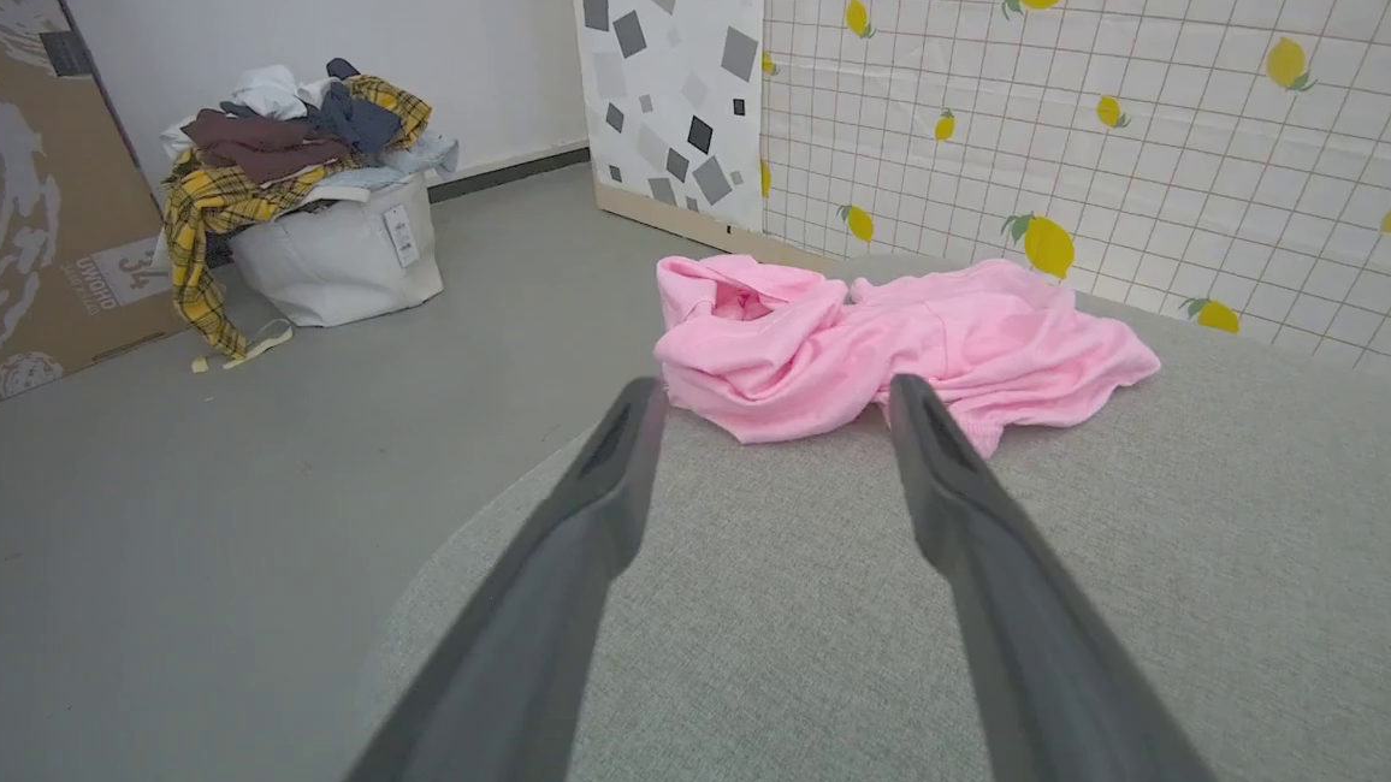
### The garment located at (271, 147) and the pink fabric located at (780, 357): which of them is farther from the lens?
garment

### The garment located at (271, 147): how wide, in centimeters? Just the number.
10.7

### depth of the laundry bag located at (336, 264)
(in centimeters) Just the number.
109.9

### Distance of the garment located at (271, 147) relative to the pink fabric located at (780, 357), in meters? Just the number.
1.060

